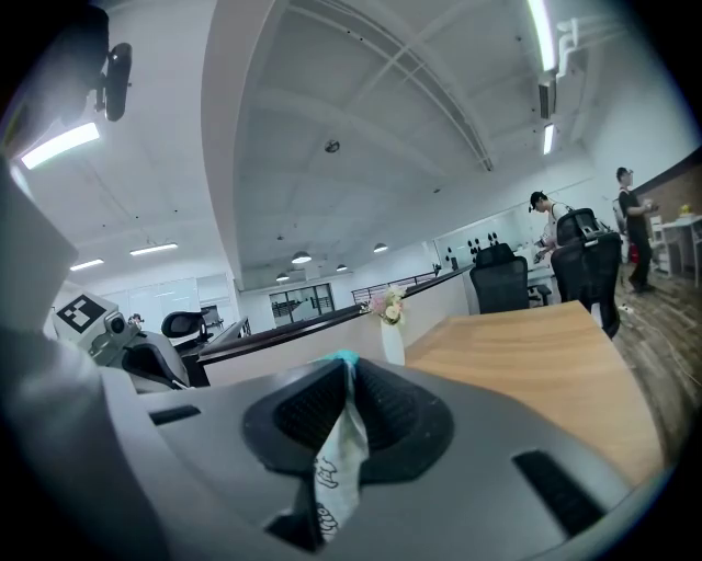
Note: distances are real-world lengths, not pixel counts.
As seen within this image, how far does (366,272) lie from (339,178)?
344.6 centimetres

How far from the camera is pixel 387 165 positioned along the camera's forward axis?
3.182 metres

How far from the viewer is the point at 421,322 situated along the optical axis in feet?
2.792

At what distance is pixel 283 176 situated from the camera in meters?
2.838

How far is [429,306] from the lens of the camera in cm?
92.0

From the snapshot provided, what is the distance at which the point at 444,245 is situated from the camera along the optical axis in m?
5.314

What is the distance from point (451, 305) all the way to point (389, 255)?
4.868 metres

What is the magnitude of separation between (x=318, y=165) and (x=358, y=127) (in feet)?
3.454

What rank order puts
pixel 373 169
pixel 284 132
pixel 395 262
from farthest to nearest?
1. pixel 395 262
2. pixel 373 169
3. pixel 284 132

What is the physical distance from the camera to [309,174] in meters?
2.974

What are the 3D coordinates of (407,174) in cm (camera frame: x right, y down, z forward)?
(139.5, -250.3, 357.2)

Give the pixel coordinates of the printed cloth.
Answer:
(340,460)

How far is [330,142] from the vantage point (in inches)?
67.31

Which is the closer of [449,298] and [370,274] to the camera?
[449,298]

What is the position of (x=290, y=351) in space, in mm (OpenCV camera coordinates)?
(-185, 230, 456)

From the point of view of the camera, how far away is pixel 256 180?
268.0cm

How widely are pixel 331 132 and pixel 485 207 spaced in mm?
4577

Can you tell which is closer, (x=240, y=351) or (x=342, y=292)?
(x=240, y=351)
